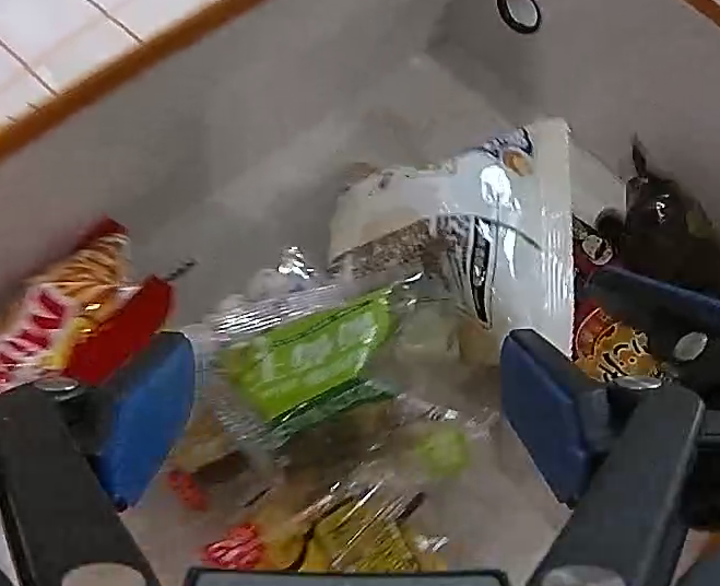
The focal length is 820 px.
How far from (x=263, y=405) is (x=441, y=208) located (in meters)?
0.085

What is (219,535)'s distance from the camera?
265 mm

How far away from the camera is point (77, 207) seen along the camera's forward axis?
25.7 cm

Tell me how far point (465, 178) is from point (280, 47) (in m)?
0.080

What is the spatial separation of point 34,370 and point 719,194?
0.904 feet

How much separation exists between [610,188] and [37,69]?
0.900ft

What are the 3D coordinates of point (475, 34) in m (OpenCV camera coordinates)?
(0.056, -0.122, 0.370)

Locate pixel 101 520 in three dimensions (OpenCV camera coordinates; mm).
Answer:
(-25, 23, 74)

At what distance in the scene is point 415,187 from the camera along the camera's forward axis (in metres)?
0.267

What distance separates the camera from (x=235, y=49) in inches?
10.10

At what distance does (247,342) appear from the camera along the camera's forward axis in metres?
0.240

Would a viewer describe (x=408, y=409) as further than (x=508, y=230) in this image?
No

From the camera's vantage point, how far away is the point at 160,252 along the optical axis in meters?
0.318

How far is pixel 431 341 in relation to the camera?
0.246 metres

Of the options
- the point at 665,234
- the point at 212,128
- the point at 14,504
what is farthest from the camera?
the point at 665,234

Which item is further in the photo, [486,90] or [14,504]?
[486,90]

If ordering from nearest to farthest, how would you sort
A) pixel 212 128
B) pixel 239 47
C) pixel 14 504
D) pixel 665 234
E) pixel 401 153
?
pixel 14 504 → pixel 239 47 → pixel 212 128 → pixel 665 234 → pixel 401 153

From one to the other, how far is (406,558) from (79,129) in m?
0.169

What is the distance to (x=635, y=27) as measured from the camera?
30.4 cm

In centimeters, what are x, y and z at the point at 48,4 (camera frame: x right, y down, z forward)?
(-15.7, -14.0, 36.8)

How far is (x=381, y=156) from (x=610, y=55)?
109mm

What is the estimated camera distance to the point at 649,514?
0.244ft
